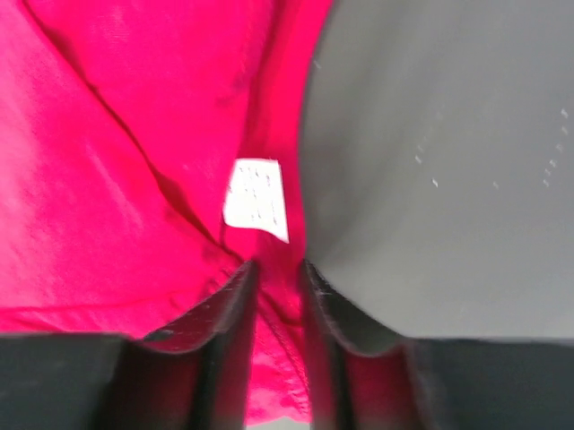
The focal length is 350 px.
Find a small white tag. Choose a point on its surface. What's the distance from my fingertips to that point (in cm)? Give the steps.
Where the fingertips would meet: pixel (278, 265), depth ≈ 14.9 cm
Small white tag: pixel (254, 205), depth ≈ 13.2 cm
Ahead = object depth - fingertip depth = 13.2 - 14.9 = -1.7 cm
Right of the fingertips ≈ -0.8 cm
Down from the fingertips ≈ -2.5 cm
Straight-line distance = √(ahead² + right² + down²) = √((-1.7)² + (-0.8)² + (-2.5)²) = 3.1 cm
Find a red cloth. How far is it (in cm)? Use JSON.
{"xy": [134, 100], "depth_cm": 11.8}
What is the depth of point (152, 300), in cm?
15.3
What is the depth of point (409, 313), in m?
0.162
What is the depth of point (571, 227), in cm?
14.1
